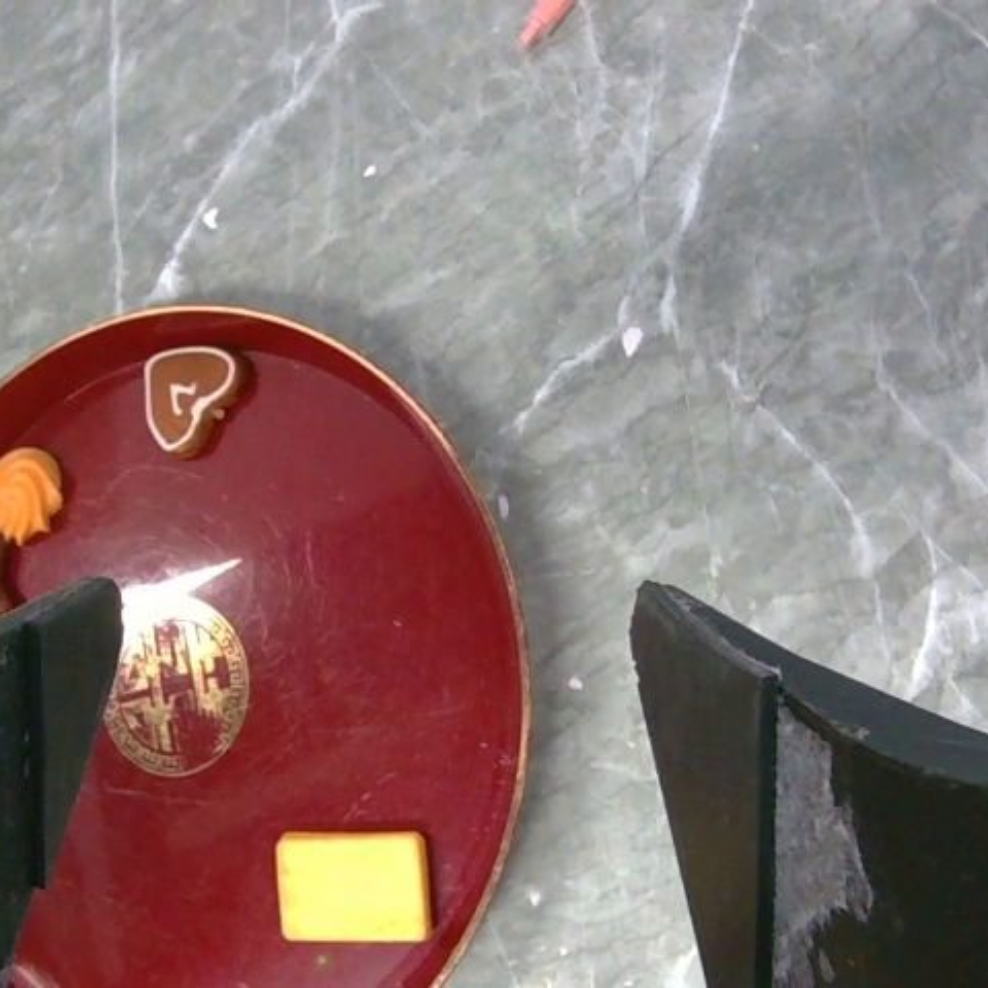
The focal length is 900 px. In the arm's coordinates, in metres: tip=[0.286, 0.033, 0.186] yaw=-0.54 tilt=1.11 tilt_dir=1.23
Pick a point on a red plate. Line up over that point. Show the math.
Red plate: at (359, 667)
Going straight down, the gripper lands at: (582, 637)
Offset right in the picture: about -0.083 m
Offset up in the picture: about -0.010 m
Picture right, in the arm's axes = (cos(yaw), sin(yaw)) = (cos(-0.54), sin(-0.54)) = (0.858, -0.514)
Picture up, in the arm's axes = (-sin(yaw), cos(yaw)) = (0.514, 0.858)
Move = offset right * picture right + offset up * picture up = -0.083 * (0.858, -0.514) + (-0.010) * (0.514, 0.858) = (-0.076, 0.034) m
Goal = tip + move = (0.286, 0.033) + (-0.076, 0.034) = (0.210, 0.067) m
Distance to move = sqrt((-0.076)^2 + 0.034^2) = 0.083 m
Already lined up (within 0.02 m)? 0.083 >= 0.02, so no
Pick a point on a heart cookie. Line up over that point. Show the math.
Heart cookie: at (196, 375)
Going straight down, the gripper lands at: (582, 637)
Offset right in the picture: about -0.151 m
Offset up in the picture: about 0.108 m
Picture right, in the arm's axes = (cos(yaw), sin(yaw)) = (cos(-0.54), sin(-0.54)) = (0.858, -0.514)
Picture up, in the arm's axes = (-sin(yaw), cos(yaw)) = (0.514, 0.858)
Move = offset right * picture right + offset up * picture up = -0.151 * (0.858, -0.514) + 0.108 * (0.514, 0.858) = (-0.074, 0.170) m
Goal = tip + move = (0.286, 0.033) + (-0.074, 0.170) = (0.212, 0.203) m
Distance to move = sqrt((-0.074)^2 + 0.170^2) = 0.185 m
Already lined up (within 0.02 m)? 0.185 >= 0.02, so no
